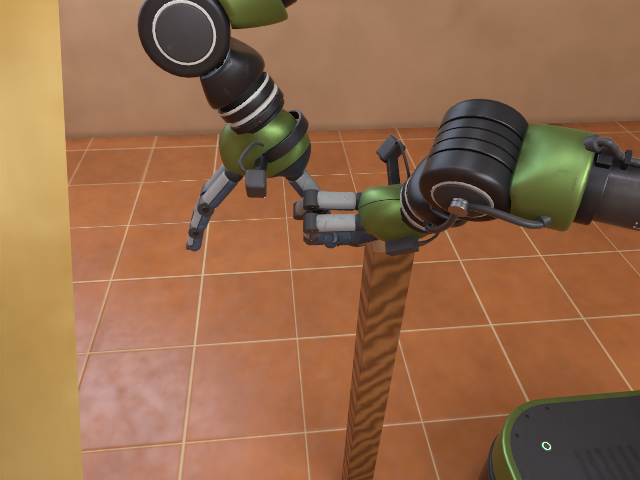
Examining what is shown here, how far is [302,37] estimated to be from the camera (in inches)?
86.84

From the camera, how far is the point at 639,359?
1437 mm

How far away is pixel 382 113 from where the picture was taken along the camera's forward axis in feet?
8.138

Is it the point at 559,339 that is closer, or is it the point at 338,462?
the point at 338,462

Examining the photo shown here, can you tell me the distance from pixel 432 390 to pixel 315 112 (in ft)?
5.064

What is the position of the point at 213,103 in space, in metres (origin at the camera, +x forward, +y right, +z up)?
(0.433, -0.093, 0.119)

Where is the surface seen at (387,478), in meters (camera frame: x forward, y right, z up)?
(1.157, 0.158, -0.558)

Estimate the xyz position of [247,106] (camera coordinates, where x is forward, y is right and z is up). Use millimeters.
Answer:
(439, -64, 118)

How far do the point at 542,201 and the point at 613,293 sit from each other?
5.064 feet

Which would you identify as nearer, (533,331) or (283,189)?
(533,331)

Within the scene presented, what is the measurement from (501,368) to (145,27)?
4.329 ft

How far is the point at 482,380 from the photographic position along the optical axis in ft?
4.499

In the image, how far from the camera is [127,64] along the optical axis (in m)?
2.201

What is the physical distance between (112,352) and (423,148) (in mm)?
1644

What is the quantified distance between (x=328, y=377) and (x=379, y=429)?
463mm

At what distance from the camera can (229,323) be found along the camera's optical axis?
4.963ft

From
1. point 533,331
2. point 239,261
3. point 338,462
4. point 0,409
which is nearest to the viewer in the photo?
point 0,409

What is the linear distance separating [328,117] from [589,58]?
1.300 metres

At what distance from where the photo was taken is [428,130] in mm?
2529

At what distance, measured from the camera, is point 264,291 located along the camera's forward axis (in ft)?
5.318

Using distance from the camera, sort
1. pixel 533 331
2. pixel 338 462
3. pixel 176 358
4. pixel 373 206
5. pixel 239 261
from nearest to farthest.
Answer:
pixel 373 206, pixel 338 462, pixel 176 358, pixel 533 331, pixel 239 261

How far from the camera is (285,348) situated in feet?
4.736

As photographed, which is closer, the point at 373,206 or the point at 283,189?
the point at 373,206
